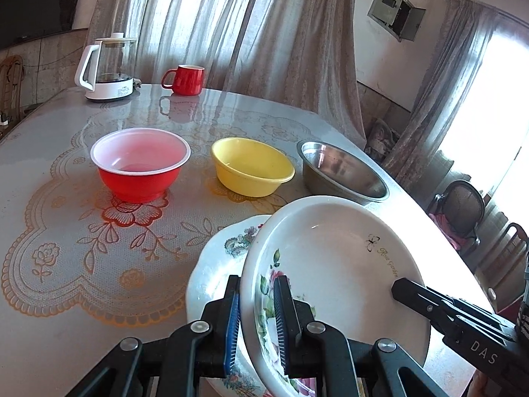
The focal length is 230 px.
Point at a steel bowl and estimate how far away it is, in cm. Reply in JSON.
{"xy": [341, 172], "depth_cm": 40.5}
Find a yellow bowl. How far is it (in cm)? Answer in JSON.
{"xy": [252, 166], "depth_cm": 35.0}
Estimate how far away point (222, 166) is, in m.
0.269
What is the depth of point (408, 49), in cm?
173.9
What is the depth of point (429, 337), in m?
0.121
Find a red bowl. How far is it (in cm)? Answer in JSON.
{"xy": [141, 162], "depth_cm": 27.1}
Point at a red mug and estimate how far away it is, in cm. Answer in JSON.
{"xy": [186, 79], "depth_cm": 55.0}
